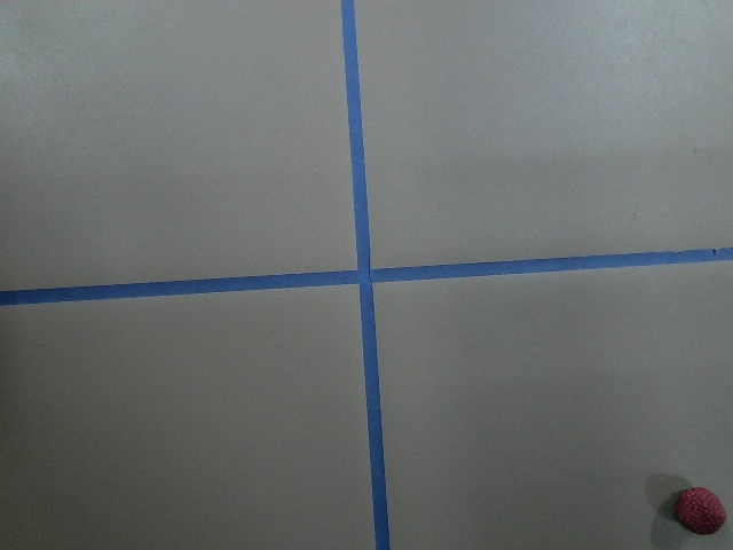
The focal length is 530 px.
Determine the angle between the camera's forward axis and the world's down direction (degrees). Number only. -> 5
